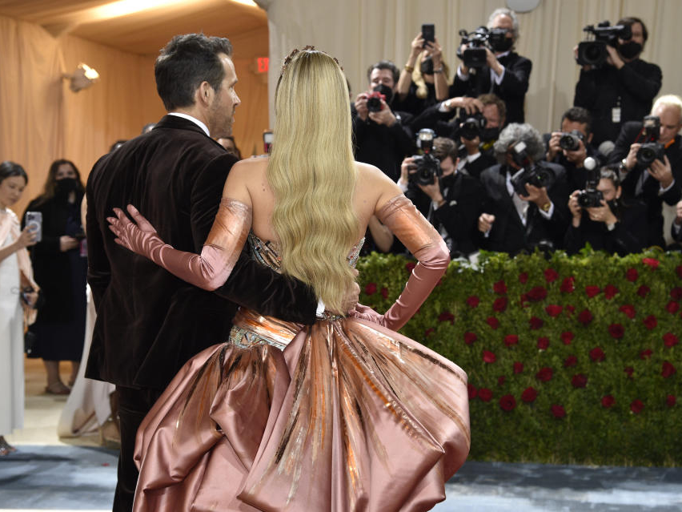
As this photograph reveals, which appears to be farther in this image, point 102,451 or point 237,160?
point 102,451

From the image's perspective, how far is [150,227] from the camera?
2.62 meters

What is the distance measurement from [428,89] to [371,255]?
197 centimetres

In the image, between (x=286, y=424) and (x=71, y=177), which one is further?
(x=71, y=177)

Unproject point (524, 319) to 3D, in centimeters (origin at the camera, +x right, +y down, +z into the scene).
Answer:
(102, 35, 487)

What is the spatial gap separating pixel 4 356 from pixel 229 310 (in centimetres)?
312

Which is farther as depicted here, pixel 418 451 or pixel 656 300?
pixel 656 300

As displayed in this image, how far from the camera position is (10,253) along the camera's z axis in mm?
5495

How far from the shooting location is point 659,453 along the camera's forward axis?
4.82 m

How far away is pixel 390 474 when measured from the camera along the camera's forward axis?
2.30m

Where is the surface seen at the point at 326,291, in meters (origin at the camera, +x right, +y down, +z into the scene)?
(-0.04, 0.10, 2.49)

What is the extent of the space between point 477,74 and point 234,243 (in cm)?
418

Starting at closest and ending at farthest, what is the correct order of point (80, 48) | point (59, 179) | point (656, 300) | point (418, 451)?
point (418, 451)
point (656, 300)
point (59, 179)
point (80, 48)

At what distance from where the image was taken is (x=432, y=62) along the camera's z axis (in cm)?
620

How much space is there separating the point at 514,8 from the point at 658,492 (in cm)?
486

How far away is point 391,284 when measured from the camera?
4.93m

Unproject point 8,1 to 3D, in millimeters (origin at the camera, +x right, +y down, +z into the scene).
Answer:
(-3385, -2591, 9006)

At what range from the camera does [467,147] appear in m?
5.94

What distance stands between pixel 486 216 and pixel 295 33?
3821mm

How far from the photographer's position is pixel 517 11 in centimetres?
785

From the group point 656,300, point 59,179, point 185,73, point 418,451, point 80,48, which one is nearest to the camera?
point 418,451

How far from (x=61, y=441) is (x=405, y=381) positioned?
149 inches

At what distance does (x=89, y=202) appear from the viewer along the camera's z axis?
9.40 ft
